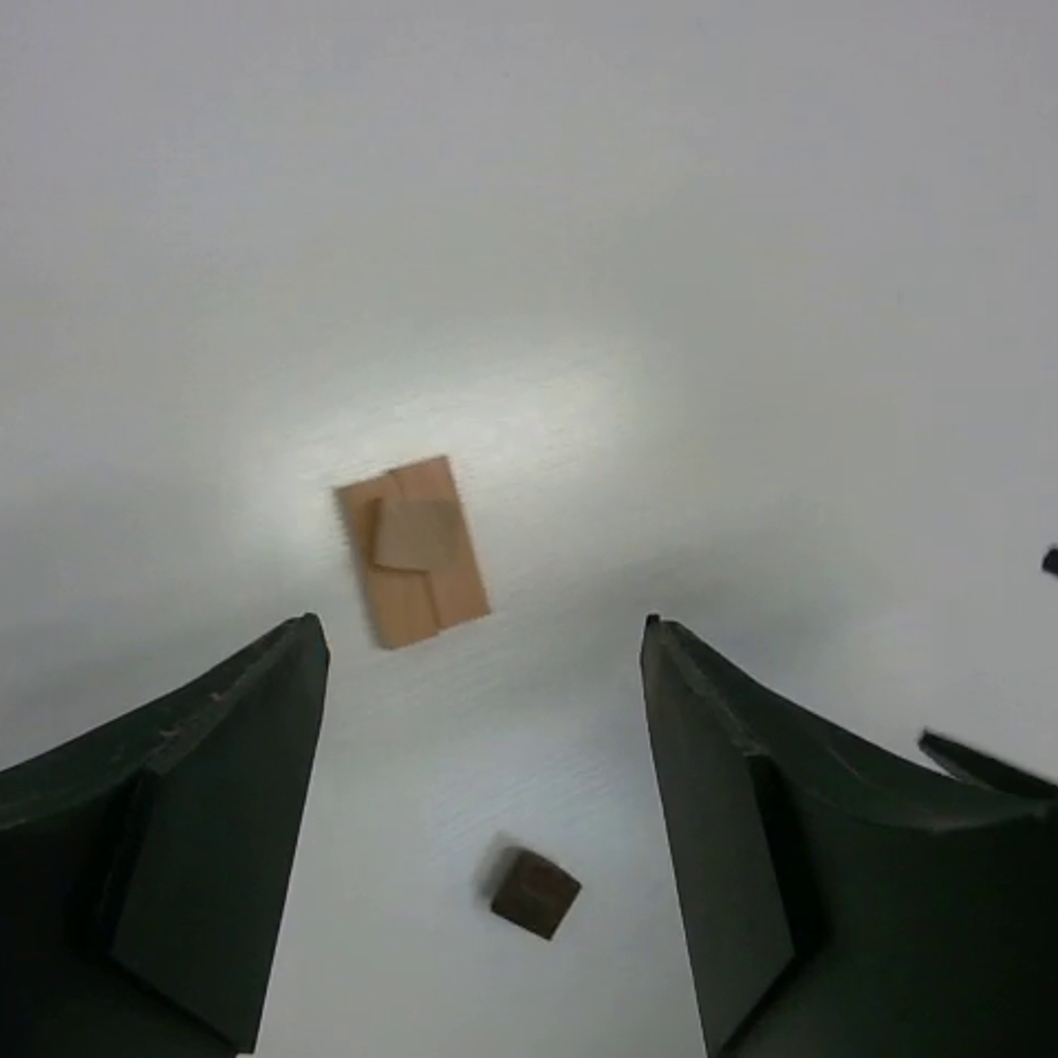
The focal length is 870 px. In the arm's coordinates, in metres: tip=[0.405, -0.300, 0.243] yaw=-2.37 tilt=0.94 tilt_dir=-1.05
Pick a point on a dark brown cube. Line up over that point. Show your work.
Dark brown cube: at (536, 893)
Where the gripper would land: (320, 587)
Offset right in the picture ≈ 0.095 m
Offset up in the picture ≈ -0.141 m
Picture right, in the arm's axes = (cos(yaw), sin(yaw)) = (cos(-2.37), sin(-2.37)) = (-0.717, -0.697)
Picture up, in the arm's axes = (-sin(yaw), cos(yaw)) = (0.697, -0.717)
Move = offset right × picture right + offset up × picture up = 0.095 × (-0.717, -0.697) + (-0.141) × (0.697, -0.717) = (-0.166, 0.035) m
Target = tip + move = (0.405, -0.300) + (-0.166, 0.035) = (0.239, -0.265) m
Length of the move = √((-0.166)² + 0.035²) = 0.170 m
Lined up before the move (within 0.02 m)? 0.170 ≥ 0.02, so no
